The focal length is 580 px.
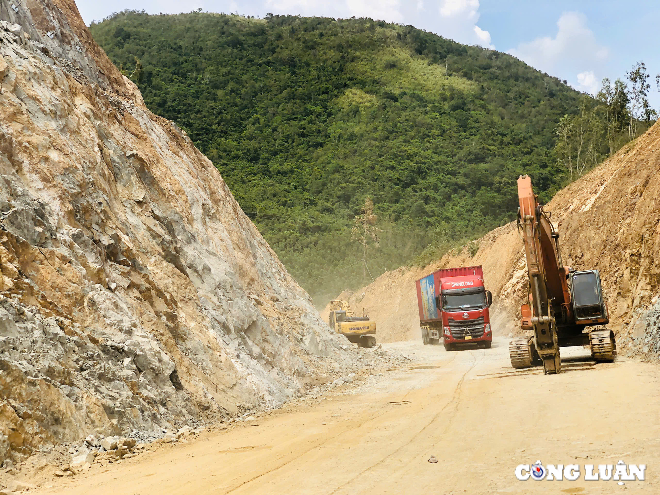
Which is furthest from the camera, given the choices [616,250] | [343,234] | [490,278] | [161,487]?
[343,234]

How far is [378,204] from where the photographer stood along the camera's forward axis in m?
71.8

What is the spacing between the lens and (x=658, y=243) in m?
19.5

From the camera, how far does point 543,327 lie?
14.9 meters

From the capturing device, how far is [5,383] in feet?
26.3

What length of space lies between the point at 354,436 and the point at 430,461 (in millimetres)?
2336

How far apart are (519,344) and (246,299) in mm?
8426

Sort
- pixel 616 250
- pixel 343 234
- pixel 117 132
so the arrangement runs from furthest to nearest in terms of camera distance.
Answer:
pixel 343 234 → pixel 616 250 → pixel 117 132

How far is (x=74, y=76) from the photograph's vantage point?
16594mm

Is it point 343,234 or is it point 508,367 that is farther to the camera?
point 343,234

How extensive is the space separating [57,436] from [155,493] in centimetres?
234

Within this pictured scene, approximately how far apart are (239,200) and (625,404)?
60367mm

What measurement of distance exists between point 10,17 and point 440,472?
15373 millimetres

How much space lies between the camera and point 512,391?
43.3 ft

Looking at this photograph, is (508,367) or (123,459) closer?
(123,459)

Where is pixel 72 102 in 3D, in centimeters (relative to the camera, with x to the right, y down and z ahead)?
(-674, -380, 1514)

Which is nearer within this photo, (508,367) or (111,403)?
(111,403)

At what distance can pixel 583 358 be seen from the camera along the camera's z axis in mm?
18938

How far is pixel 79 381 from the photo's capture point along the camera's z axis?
938cm

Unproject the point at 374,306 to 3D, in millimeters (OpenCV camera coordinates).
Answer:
(4169, 5510, 53688)

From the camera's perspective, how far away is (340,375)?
1886 cm

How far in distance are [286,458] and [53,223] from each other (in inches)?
270

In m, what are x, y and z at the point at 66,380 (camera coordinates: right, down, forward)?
(-4.15, 2.09, 9.11)
